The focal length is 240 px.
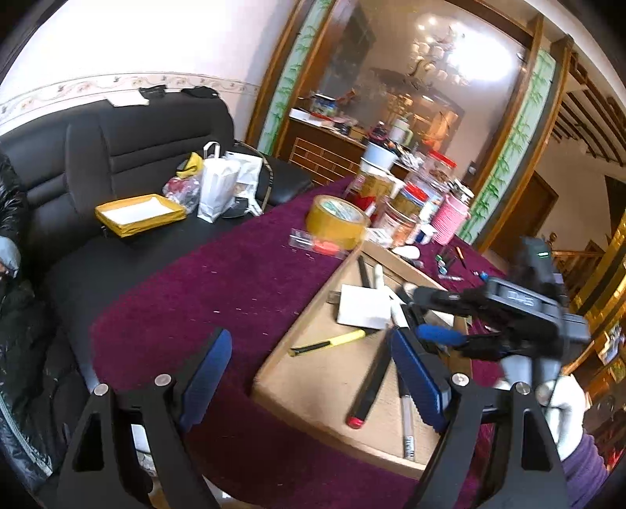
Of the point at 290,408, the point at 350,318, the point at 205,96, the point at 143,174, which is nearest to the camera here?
the point at 290,408

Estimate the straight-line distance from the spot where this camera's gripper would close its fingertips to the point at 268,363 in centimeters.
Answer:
6.5

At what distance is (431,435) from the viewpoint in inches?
7.08

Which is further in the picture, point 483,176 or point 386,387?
point 483,176

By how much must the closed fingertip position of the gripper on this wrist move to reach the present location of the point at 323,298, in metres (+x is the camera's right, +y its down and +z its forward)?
(0.013, 0.004, 0.136)

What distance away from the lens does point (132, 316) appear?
7.21 inches

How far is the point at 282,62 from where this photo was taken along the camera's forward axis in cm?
120.1

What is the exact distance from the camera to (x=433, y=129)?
117.9cm

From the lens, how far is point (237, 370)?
0.190m

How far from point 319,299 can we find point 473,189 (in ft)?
4.499

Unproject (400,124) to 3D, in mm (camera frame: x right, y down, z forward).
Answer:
(547, -862, 1244)

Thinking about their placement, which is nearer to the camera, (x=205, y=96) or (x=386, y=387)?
(x=386, y=387)

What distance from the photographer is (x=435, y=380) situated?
70 millimetres

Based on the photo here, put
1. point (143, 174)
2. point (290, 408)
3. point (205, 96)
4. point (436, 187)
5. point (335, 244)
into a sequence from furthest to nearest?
point (205, 96) > point (143, 174) > point (436, 187) > point (335, 244) > point (290, 408)

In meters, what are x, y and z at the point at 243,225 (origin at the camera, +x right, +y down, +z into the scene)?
(-0.109, -0.060, 0.369)

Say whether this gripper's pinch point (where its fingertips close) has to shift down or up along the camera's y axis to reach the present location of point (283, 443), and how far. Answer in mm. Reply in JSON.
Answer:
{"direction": "down", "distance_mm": 108}

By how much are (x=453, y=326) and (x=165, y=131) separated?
4.014 ft

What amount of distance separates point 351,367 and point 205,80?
162.6 centimetres

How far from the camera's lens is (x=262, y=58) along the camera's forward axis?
1280mm

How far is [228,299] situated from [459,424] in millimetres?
241

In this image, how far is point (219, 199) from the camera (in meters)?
0.853

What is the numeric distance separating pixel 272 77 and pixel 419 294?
1.690 m

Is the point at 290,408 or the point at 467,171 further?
the point at 467,171

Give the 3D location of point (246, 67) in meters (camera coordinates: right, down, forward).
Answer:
(-0.470, -1.394, 1.252)

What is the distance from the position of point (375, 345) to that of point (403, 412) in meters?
0.087

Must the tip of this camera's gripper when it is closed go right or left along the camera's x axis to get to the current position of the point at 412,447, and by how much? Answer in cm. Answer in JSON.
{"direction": "right", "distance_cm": 9.7}

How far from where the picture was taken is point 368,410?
18.1 cm
